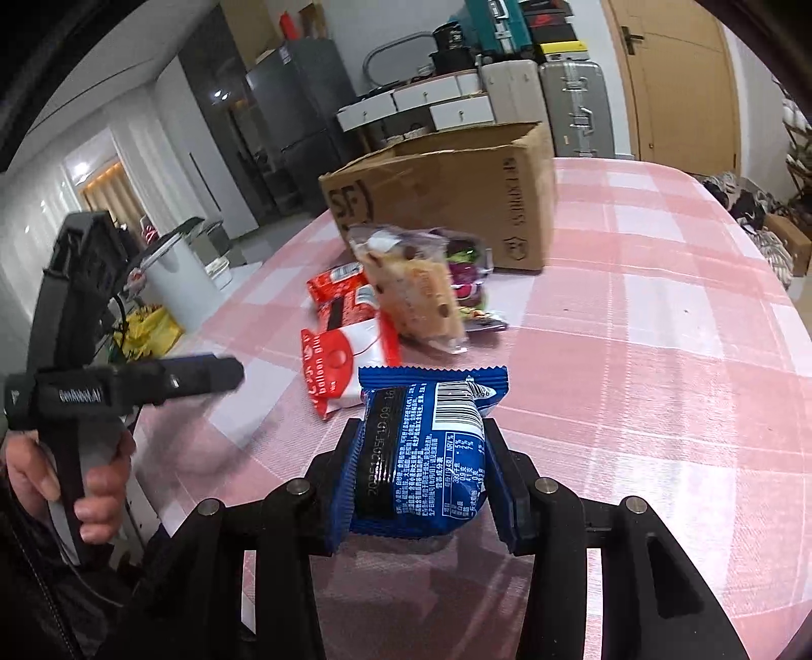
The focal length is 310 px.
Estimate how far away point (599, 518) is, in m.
0.064
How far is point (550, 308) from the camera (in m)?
0.222
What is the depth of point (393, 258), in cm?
16.8
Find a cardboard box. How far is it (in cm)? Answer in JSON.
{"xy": [486, 182], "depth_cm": 20.8}
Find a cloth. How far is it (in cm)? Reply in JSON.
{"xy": [655, 354], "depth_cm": 16.4}
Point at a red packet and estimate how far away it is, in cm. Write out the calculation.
Location: (334, 356)
Edges: (304, 376), (400, 357)
Size in the image = sqrt((400 - 304)^2 + (376 - 357)^2) = 98 px
Actual size ≈ 6.6 cm
Distance = focal length * actual size / size in the image = 310 * 6.6 / 98 = 20.9 cm
